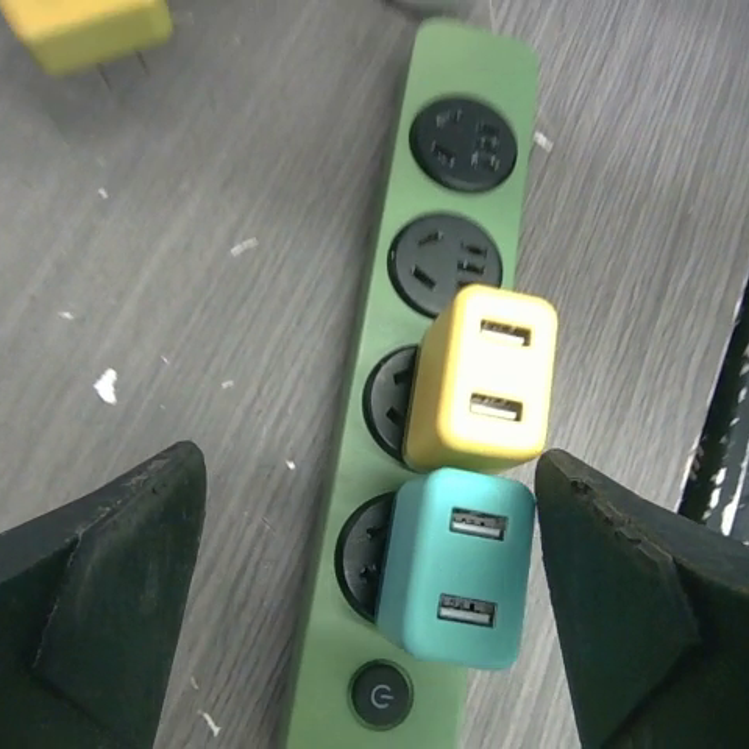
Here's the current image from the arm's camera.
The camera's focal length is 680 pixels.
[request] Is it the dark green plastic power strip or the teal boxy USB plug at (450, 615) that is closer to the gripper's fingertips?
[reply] the teal boxy USB plug
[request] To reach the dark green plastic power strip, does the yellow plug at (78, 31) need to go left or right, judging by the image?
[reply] right
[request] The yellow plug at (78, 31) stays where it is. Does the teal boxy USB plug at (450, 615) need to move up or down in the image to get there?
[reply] up
